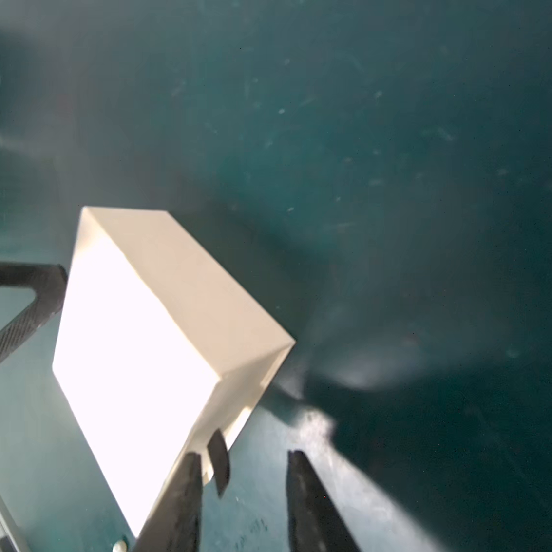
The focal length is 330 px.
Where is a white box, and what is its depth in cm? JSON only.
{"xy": [171, 350], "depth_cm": 9.3}
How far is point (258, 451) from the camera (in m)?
0.124
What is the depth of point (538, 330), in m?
0.070
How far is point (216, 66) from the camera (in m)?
0.119
